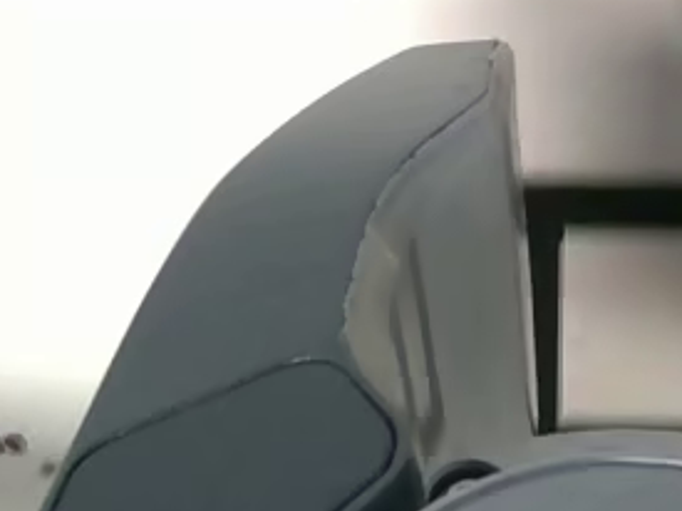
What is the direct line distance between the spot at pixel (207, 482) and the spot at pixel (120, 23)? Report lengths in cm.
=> 20.5 cm
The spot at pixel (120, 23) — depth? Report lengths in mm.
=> 257 mm
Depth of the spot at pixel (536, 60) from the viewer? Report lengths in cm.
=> 24.0 cm
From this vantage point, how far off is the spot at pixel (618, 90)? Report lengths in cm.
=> 24.0 cm
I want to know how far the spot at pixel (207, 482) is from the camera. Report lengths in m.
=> 0.073 m
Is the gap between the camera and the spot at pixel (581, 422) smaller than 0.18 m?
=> Nope
